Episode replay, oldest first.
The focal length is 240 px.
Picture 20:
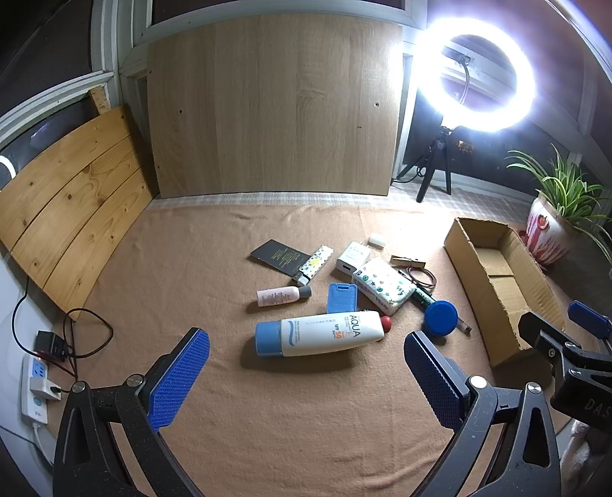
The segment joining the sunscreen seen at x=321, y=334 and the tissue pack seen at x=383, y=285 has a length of 109 mm.
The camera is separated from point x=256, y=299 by 311 mm.
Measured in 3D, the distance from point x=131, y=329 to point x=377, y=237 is 417 mm.
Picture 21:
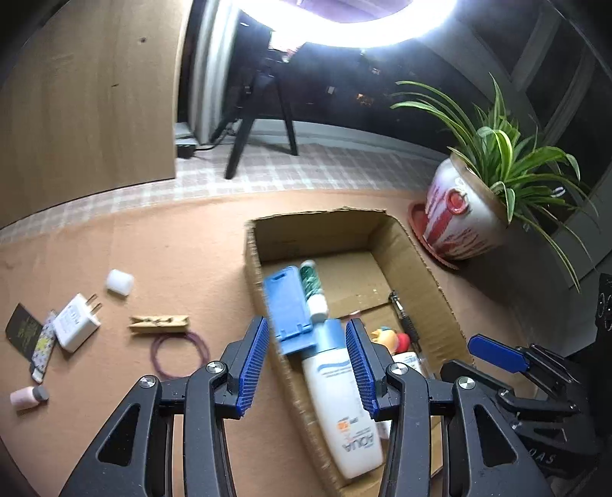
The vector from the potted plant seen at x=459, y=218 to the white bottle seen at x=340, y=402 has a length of 264 mm.
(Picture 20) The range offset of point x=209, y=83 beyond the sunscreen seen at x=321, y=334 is 105 mm.
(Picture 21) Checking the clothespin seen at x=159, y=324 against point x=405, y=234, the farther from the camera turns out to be point x=405, y=234.
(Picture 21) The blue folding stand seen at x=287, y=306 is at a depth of 202 mm.
